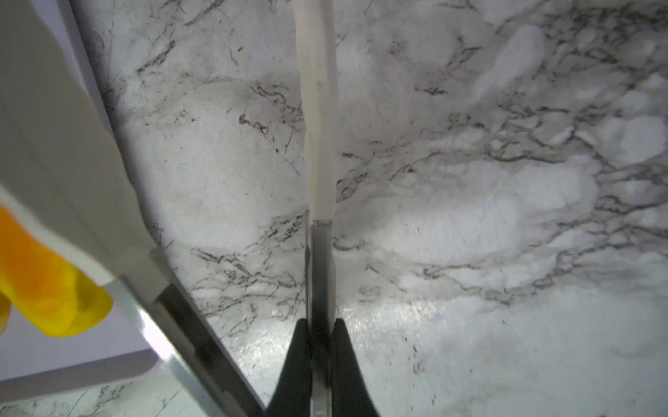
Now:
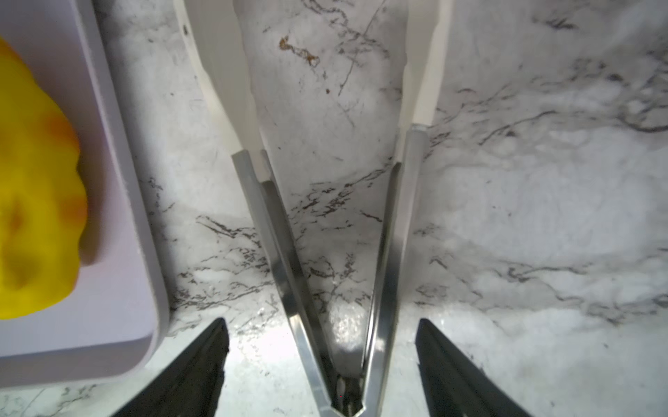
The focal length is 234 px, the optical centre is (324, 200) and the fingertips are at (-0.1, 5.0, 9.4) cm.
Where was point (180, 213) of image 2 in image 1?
[178, 247]
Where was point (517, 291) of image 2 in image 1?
[432, 285]
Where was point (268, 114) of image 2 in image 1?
[235, 170]
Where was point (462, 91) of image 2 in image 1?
[373, 143]
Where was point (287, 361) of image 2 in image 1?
[268, 354]
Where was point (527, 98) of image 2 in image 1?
[419, 144]
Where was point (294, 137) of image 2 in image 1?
[256, 185]
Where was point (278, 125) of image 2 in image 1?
[243, 177]
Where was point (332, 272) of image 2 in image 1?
[294, 283]
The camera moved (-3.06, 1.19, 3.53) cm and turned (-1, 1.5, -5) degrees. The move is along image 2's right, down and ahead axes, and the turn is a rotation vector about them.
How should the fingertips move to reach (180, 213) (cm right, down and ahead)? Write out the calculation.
Same point in image 1: (178, 247)
Lens distortion: small, but non-square pixels can throw off triangulation
Depth by eye ≈ 11.6 cm
Right of the camera = (x − centre x) × depth / focal length = (180 − 324) × 11.6 / 234 = -7.1 cm
Down from the camera = (y − centre y) × depth / focal length = (213 − 200) × 11.6 / 234 = 0.6 cm
Offset = (right, down, depth) − fingertips = (-7.1, 0.6, 11.6) − (-0.1, 5.0, 9.4) = (-7.0, -4.4, 2.2) cm
If I closed now, would that point be between the fingertips? no
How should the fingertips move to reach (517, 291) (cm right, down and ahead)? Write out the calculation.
Same point in image 1: (432, 285)
Lens distortion: small
Corrected for the turn = (432, 285) rotated by (1, -1.5, 5) degrees = (417, 288)
Shift in x = 417 − 517 = -100 px
Pixels from centre = 417 − 324 = 93 px
Depth = (focal length × move right − pixels from centre × move ahead) / shift = (234 × (-3.06) − 93 × 3.53) / (-100) = (-716.04 − 328.29) / (-100) = -1044.33 / (-100) = 10.4 cm
Right of the camera ≈ 8.7 cm
Down from the camera ≈ 3.8 cm
Offset = (right, down, depth) − fingertips = (8.7, 3.8, 10.4) − (-0.1, 5.0, 9.4) = (8.8, -1.2, 1.0) cm
If I closed now, would that point be between the fingertips? no
